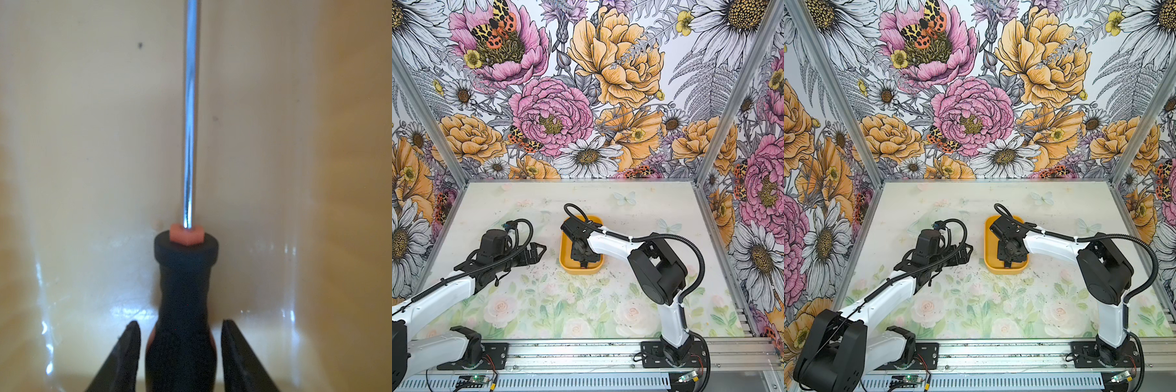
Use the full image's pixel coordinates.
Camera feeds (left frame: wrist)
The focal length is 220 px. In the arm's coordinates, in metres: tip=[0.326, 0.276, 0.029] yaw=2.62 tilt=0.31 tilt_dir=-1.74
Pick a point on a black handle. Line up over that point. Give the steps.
Black handle: at (183, 288)
Where the gripper would land: (183, 326)
Offset right in the picture ≈ 0.001 m
Offset up in the picture ≈ 0.021 m
Picture right, in the arm's axes = (cos(yaw), sin(yaw)) = (cos(2.62), sin(2.62)) = (-0.867, 0.498)
Picture up, in the arm's axes = (-sin(yaw), cos(yaw)) = (-0.498, -0.867)
Move = offset right * picture right + offset up * picture up = 0.001 * (-0.867, 0.498) + 0.021 * (-0.498, -0.867) = (-0.011, -0.018) m
New position = tip + move = (0.326, 0.276) + (-0.011, -0.018) = (0.315, 0.258) m
Length of the move = sqrt((-0.011)^2 + (-0.018)^2) = 0.021 m
Lined up to begin with (within 0.02 m)? 0.021 >= 0.02, so no
